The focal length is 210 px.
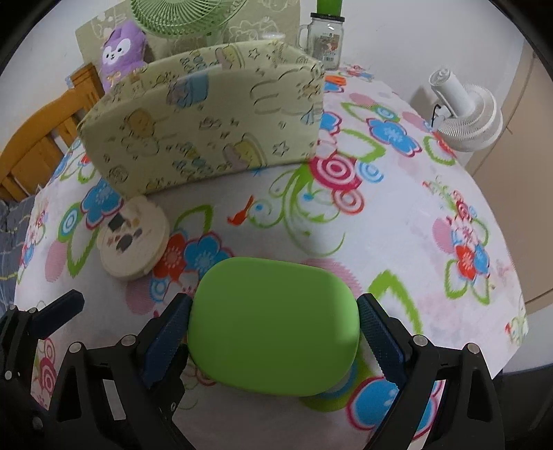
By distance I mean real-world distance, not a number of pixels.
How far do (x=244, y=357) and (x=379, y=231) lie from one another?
0.457ft

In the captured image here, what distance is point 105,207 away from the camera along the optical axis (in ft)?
0.587

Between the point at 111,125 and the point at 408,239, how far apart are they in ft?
0.821

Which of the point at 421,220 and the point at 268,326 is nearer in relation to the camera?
the point at 268,326

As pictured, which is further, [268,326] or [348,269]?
[348,269]

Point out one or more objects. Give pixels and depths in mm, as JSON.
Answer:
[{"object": "smooth green case", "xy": [272, 324], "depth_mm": 99}, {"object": "desk", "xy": [397, 215], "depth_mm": 170}]

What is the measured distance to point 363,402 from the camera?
0.102 metres

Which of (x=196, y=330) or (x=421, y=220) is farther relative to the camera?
(x=421, y=220)

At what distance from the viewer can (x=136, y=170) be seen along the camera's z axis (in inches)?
5.79

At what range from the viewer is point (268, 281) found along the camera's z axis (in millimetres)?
110

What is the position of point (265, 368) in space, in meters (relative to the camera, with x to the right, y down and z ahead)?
(-0.005, 0.062, 0.088)

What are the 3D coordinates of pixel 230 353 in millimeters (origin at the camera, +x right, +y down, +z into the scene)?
(-22, 56, 91)

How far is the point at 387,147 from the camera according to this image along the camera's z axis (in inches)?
8.54

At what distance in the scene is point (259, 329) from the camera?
97 mm

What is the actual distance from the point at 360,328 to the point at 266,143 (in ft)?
0.494

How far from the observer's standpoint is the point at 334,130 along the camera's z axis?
22.7 cm

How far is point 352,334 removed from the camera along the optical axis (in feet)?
0.318

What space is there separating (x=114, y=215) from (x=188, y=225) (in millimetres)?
84
